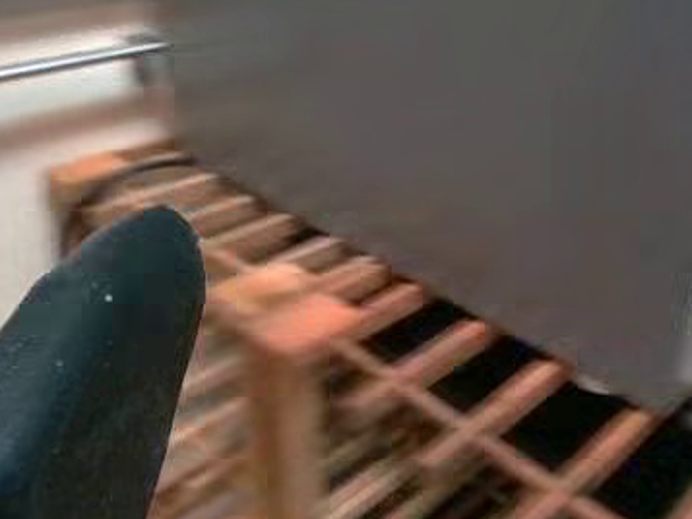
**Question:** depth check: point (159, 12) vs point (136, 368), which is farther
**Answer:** Point (159, 12), it's more distant.

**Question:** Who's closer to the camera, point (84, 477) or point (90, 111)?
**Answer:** I'd say point (84, 477).

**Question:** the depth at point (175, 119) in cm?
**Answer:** About 60.3 cm.

